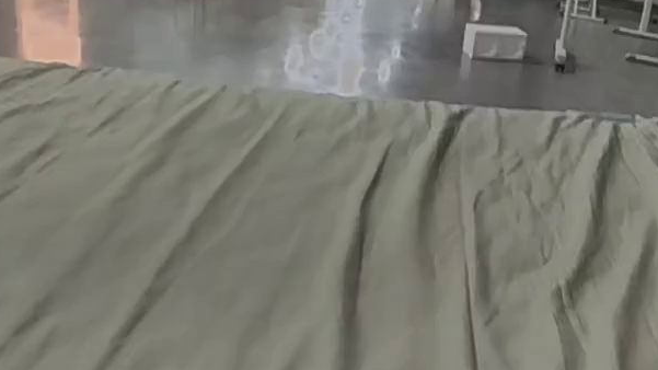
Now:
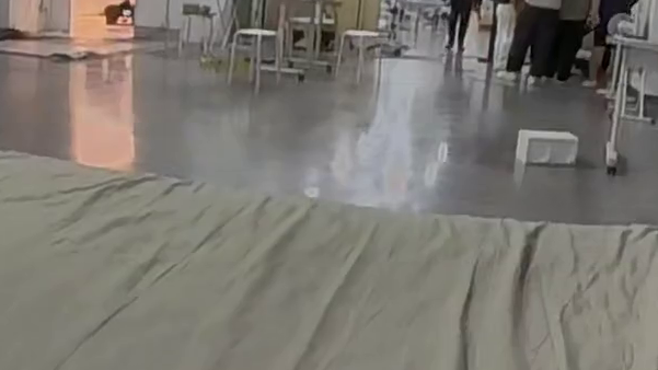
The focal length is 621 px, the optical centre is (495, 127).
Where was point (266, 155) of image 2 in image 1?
[212, 52]
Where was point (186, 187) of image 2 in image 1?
[94, 73]
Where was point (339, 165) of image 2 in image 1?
[291, 61]
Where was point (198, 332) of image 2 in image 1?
[75, 218]
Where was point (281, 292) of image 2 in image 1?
[172, 175]
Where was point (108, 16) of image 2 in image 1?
out of view
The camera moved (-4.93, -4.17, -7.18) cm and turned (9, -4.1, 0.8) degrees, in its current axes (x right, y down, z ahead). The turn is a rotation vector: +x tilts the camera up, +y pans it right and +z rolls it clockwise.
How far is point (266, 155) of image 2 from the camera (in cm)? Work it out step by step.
Match in image 1: (212, 52)
Lens distortion: too large to triangulate
Depth: about 315.8 cm
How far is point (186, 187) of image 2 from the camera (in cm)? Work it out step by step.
Match in image 1: (94, 73)
Lens distortion: too large to triangulate
Depth: about 98.7 cm
